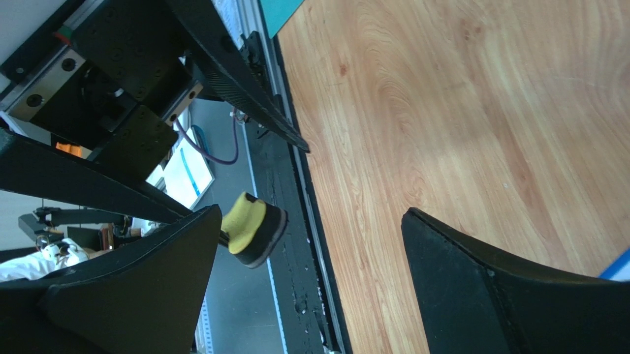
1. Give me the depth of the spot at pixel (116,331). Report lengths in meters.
0.071 meters.
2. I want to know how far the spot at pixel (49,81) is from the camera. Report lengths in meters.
0.135 meters.
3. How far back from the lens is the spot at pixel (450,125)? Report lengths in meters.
0.317 meters.
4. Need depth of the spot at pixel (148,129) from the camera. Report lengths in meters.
0.189 meters.
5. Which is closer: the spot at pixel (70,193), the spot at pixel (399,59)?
The spot at pixel (70,193).
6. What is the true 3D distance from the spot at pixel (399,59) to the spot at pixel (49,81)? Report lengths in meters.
0.326 meters.
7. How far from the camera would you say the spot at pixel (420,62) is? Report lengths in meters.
0.342 meters.
